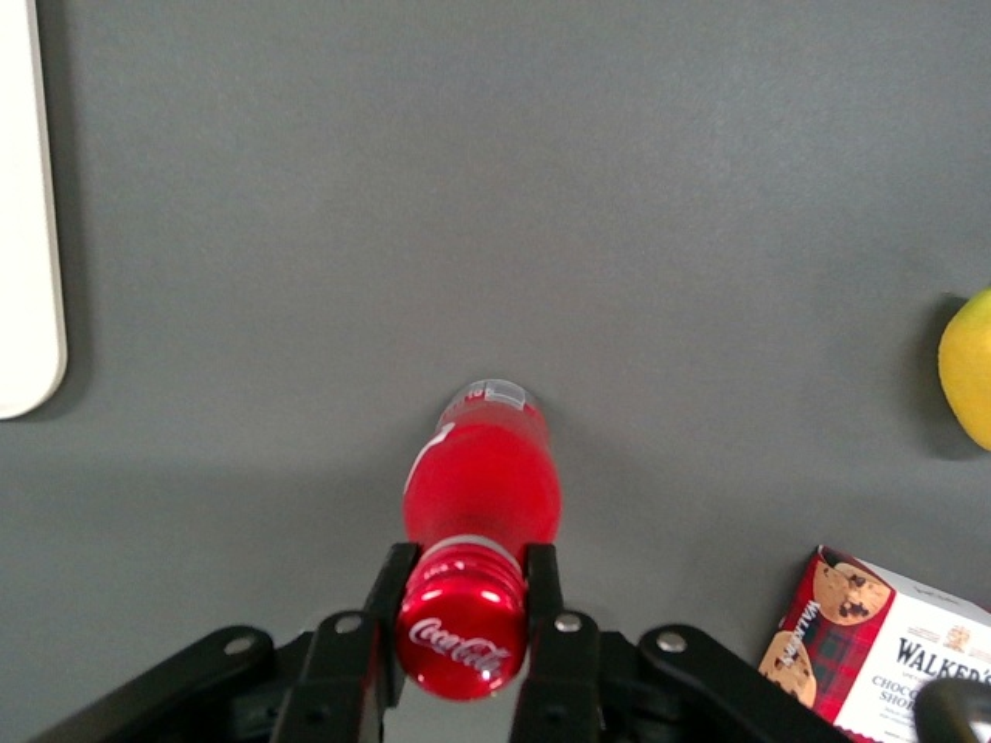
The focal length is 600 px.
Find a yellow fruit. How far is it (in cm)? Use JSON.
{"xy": [965, 347], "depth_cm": 28.1}
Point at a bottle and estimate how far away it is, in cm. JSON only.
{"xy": [483, 491], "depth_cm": 17.7}
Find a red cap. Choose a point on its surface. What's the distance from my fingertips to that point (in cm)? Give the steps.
Where the fingertips would meet: pixel (465, 577), depth ≈ 15.5 cm
Red cap: pixel (462, 612), depth ≈ 12.5 cm
Ahead = object depth - fingertip depth = 12.5 - 15.5 = -3.0 cm
Right of the fingertips ≈ 0.1 cm
Down from the fingertips ≈ -0.3 cm
Straight-line distance = sqrt(ahead^2 + right^2 + down^2) = sqrt((-3.0)^2 + 0.1^2 + (-0.3)^2) = 3.0 cm
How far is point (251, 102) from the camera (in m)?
0.284
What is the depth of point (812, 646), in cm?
29.4
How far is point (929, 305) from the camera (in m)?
0.302
